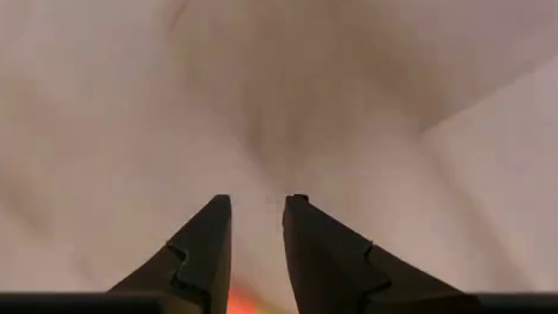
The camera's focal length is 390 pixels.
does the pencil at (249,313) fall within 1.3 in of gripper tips No
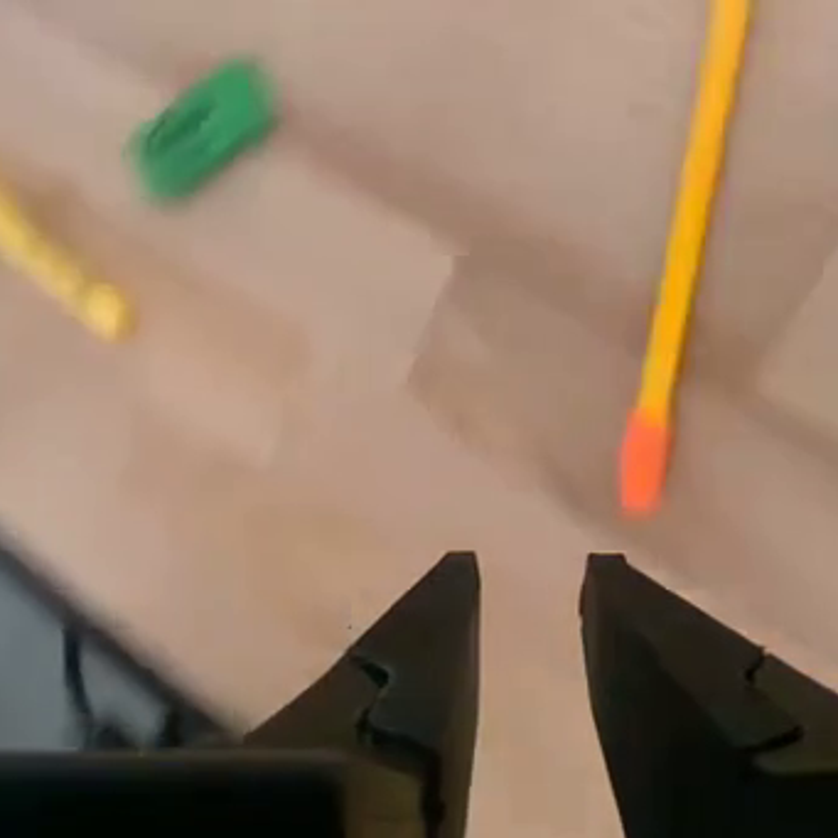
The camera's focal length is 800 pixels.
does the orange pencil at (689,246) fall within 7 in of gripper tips Yes
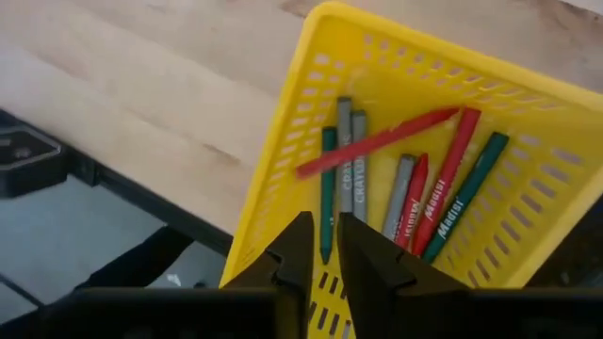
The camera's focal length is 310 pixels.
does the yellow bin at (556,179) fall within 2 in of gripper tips No
